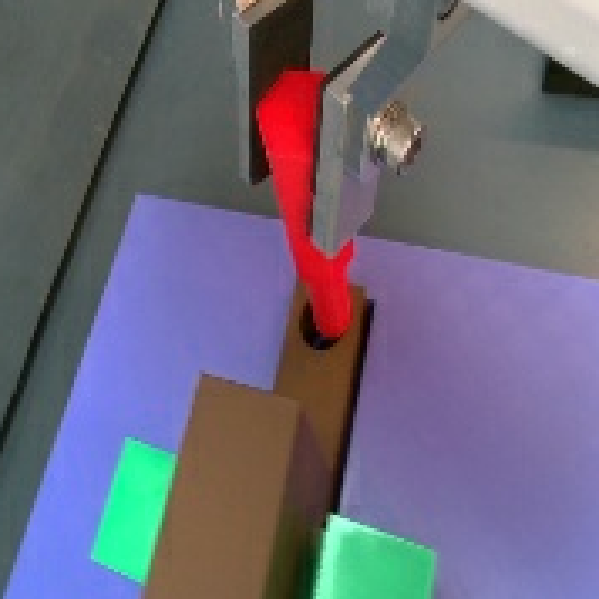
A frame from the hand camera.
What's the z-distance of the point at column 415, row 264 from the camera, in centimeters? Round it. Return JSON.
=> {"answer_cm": 23}
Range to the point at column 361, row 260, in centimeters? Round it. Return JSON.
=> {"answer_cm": 24}
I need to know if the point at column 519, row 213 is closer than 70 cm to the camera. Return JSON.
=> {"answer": true}
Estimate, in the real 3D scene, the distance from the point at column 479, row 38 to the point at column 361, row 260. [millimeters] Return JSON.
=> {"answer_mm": 169}
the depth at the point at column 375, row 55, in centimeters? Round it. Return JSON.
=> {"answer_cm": 10}
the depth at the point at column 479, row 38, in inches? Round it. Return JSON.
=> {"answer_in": 13}
